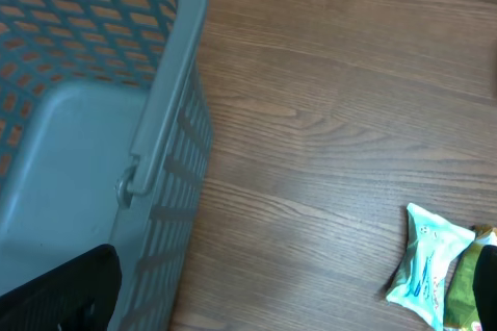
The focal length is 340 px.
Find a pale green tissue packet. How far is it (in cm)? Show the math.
Pixel: (439, 238)
Edges: (410, 309), (442, 217)
Span in the image = sqrt((442 - 410)^2 + (309 - 217)^2) = 97 px
Physical span ≈ 11.7 cm
Distance from the camera = focal length * physical span / span in the image = 340 * 11.7 / 97 = 41.0 cm
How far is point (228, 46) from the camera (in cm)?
49.7
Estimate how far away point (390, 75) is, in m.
0.490
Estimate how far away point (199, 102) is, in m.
0.328
